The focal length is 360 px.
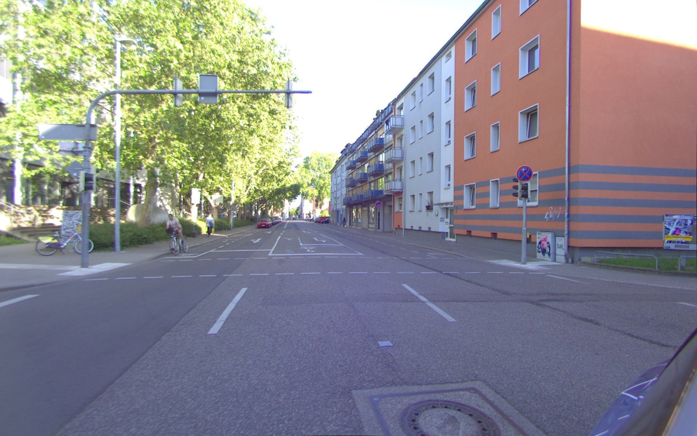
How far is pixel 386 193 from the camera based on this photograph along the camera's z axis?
35.0 metres

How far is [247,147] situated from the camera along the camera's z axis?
3628cm

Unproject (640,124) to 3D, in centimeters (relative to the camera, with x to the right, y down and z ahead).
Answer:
(1070, -312, 1302)

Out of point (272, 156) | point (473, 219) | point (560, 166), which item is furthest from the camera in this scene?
point (272, 156)

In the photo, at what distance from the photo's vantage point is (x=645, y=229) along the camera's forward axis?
13.1 metres

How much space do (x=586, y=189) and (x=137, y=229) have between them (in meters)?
19.7

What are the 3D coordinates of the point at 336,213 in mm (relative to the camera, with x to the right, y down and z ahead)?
(-1623, -92, 78046)

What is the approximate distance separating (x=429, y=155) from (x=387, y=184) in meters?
7.40

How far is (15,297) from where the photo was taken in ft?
22.8

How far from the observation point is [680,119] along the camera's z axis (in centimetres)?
1325

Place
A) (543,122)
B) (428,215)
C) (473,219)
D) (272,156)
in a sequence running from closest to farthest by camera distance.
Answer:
(543,122) → (473,219) → (428,215) → (272,156)

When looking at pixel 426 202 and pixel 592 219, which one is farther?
pixel 426 202

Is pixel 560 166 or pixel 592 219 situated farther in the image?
pixel 560 166

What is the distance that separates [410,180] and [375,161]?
31.5ft

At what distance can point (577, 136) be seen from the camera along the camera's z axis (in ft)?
42.4

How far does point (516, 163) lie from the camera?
53.6ft

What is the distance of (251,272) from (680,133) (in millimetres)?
15920

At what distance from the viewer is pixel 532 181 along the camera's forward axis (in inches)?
617

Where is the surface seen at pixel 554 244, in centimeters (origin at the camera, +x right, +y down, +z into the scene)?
(805, 113, 1376)

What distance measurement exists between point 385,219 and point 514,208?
24.4 m

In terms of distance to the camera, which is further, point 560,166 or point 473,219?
point 473,219

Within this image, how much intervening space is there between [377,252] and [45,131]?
12.8 metres

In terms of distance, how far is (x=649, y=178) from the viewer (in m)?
13.1
